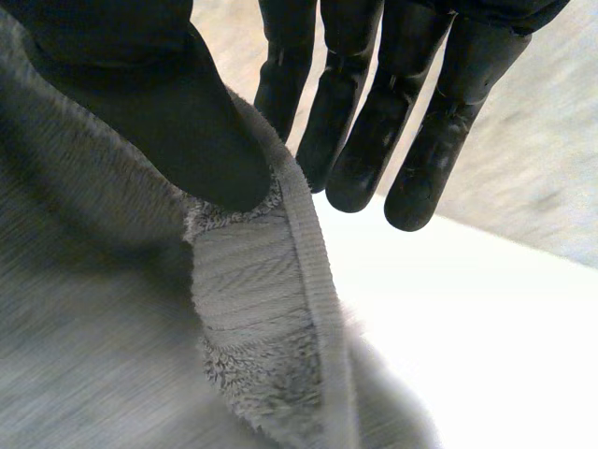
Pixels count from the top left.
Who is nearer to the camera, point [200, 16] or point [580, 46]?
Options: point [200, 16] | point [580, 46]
point [580, 46]
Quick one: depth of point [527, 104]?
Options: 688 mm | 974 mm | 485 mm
485 mm
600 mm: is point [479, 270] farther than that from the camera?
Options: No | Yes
No
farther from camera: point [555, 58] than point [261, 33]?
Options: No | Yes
No
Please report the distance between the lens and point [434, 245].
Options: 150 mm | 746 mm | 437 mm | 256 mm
437 mm
